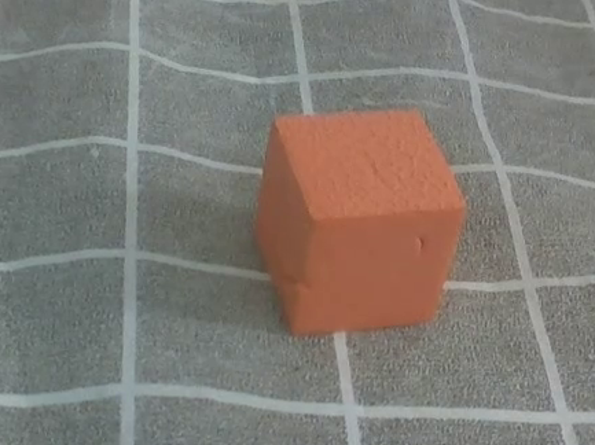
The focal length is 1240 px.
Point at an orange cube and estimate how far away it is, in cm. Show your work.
Pixel: (362, 212)
Edge pixels: (354, 113), (366, 328)
Size in the image = √((366 - 354)² + (328 - 113)²) = 215 px
Physical size ≈ 4.9 cm
Distance = focal length × physical size / size in the image = 1240 × 4.9 / 215 = 28.3 cm
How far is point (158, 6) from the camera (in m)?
0.365
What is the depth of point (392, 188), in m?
0.268
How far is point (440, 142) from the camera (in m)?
0.333
